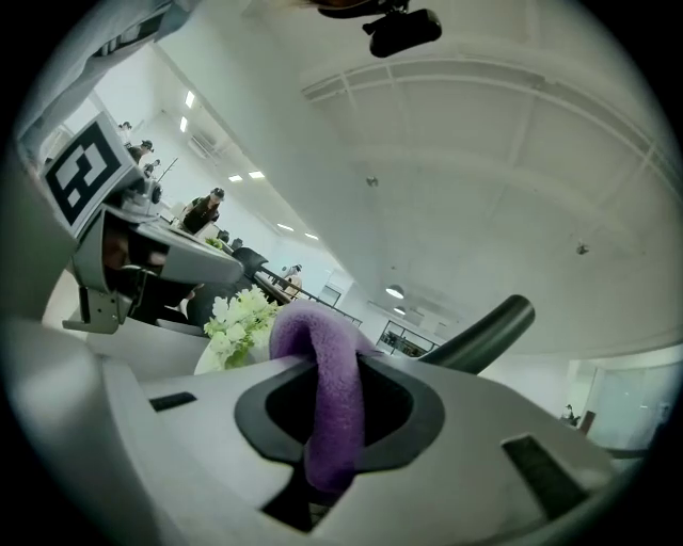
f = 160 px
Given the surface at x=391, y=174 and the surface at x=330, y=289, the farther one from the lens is the surface at x=330, y=289.
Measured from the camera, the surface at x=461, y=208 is 234cm away.
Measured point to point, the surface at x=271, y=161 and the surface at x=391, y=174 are 202cm apart.
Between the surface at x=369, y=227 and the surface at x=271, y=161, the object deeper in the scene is the surface at x=369, y=227.
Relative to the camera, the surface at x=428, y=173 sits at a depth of 219cm.
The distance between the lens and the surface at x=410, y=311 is 627cm.
